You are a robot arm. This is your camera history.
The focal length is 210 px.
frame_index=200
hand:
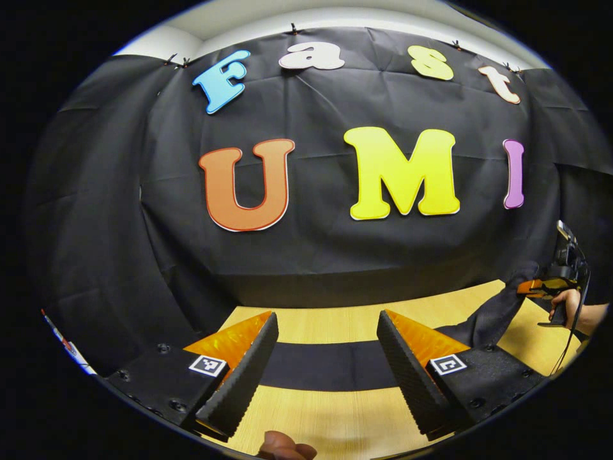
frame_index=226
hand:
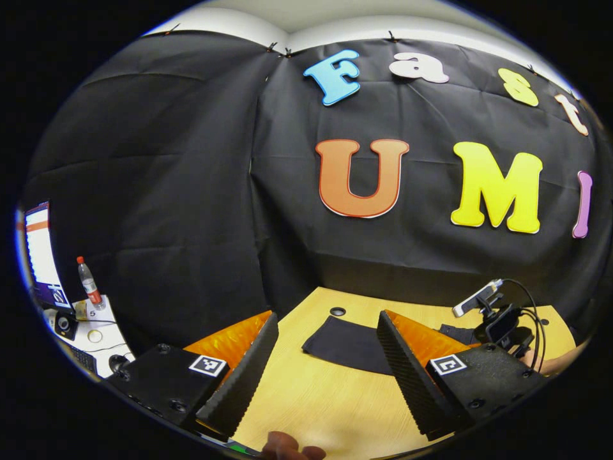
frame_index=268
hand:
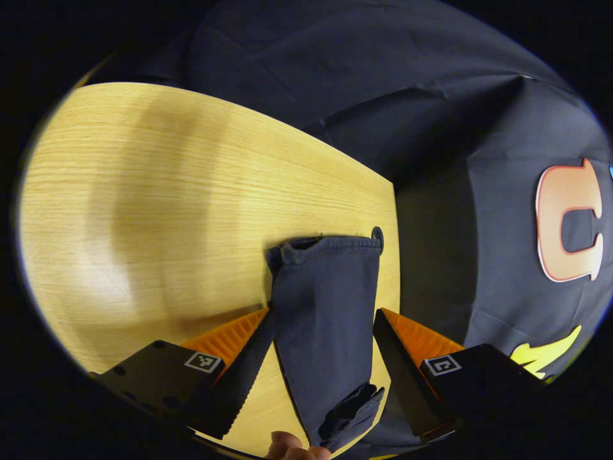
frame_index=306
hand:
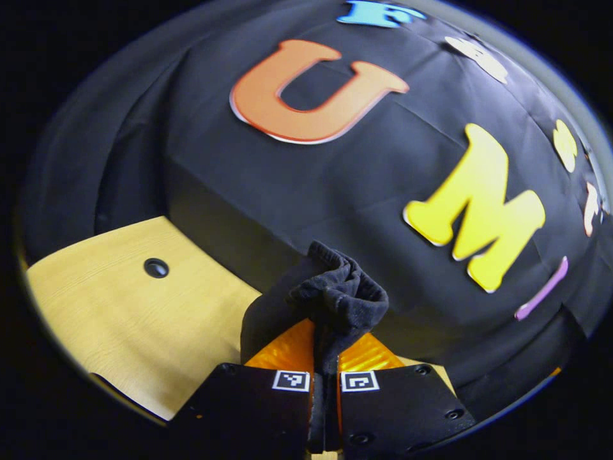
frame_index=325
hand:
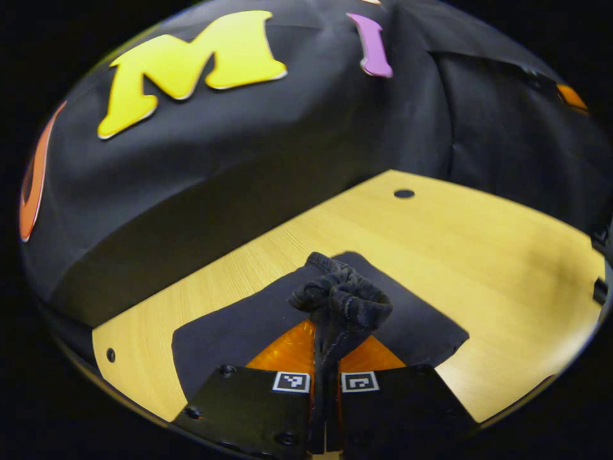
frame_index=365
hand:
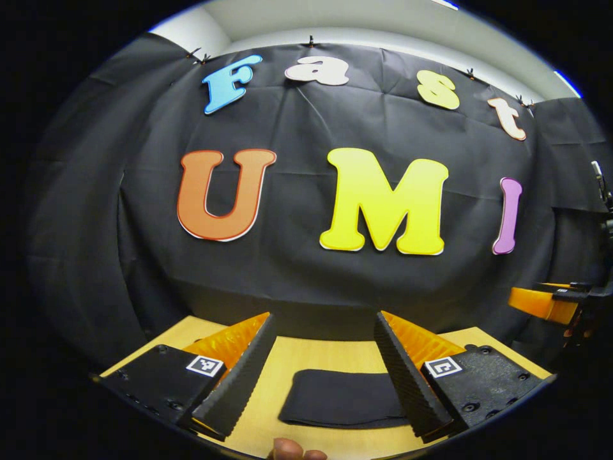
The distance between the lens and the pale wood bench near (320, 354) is 36.0 cm.
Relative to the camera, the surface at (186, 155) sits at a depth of 33.7 cm.
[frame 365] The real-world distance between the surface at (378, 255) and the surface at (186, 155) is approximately 42.8 cm.
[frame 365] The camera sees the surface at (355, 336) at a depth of 36.1 cm.
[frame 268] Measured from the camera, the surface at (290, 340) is 15.9 cm away.
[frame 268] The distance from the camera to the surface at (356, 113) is 34.8 cm.
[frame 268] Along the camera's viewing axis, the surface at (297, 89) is 31.9 cm out.
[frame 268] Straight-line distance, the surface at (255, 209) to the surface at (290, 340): 13.3 cm.
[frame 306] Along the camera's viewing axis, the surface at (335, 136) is 32.0 cm out.
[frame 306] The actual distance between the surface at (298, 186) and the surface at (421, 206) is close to 23.1 cm.
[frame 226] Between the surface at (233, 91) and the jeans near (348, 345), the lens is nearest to the jeans near (348, 345).
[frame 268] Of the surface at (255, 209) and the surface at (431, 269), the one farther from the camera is the surface at (431, 269).
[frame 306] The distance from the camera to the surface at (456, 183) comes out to 30.9 cm.
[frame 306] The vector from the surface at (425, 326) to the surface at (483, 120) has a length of 59.2 cm.
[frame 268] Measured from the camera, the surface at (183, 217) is 11.2 cm away.
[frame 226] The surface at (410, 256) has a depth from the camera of 59.0 cm.
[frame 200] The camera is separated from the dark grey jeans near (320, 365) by 39.2 cm.
